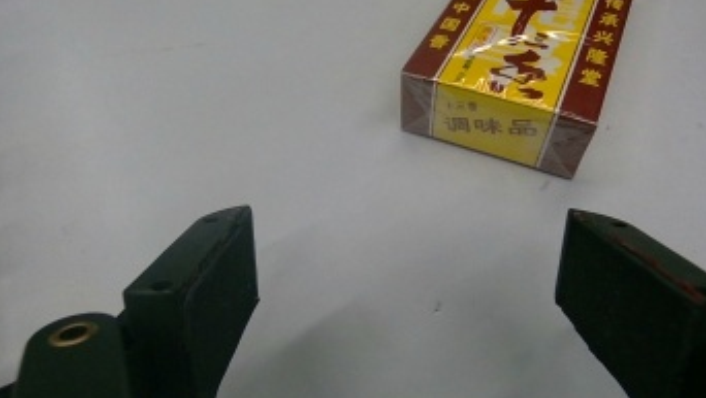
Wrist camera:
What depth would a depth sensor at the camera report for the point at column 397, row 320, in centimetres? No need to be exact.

11

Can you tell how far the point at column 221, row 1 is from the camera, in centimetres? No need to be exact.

22

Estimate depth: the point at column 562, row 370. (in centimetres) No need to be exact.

10

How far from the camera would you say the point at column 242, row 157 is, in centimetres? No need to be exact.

15

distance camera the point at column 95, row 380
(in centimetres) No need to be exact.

5

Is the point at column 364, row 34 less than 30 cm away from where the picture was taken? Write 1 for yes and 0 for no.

1

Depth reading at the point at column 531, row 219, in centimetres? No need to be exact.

13

